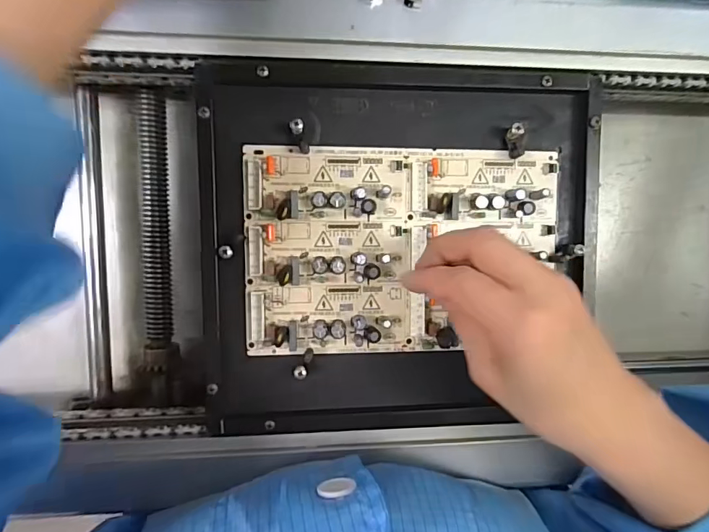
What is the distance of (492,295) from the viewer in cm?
21.5

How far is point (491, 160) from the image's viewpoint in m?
0.308

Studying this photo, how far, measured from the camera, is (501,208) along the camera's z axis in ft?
1.019

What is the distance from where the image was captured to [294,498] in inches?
9.12

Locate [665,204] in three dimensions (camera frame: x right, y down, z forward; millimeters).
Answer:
(299, -59, 431)

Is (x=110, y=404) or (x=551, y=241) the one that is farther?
(x=110, y=404)

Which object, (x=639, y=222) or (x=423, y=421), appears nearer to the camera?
(x=423, y=421)

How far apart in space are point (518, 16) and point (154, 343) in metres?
0.354

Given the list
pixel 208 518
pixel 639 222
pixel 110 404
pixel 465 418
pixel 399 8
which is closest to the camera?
pixel 208 518

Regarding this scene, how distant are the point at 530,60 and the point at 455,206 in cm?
11.1

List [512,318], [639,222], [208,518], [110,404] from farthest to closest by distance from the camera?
1. [639,222]
2. [110,404]
3. [208,518]
4. [512,318]

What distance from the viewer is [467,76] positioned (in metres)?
0.301

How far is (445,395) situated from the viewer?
1.054 feet

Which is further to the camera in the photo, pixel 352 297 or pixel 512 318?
pixel 352 297

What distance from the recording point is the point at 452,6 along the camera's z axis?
0.293 metres

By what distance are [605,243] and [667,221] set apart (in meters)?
0.065

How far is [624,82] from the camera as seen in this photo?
31.2 cm

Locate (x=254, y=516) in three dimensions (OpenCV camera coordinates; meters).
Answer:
(-0.048, 0.121, 0.226)

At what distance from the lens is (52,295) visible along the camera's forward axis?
205 millimetres

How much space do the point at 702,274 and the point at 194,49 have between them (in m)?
0.475

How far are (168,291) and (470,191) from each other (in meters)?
0.249

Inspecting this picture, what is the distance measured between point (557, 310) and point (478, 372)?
0.056 metres

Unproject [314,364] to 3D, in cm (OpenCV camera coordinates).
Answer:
(-2.7, 6.7, 31.8)
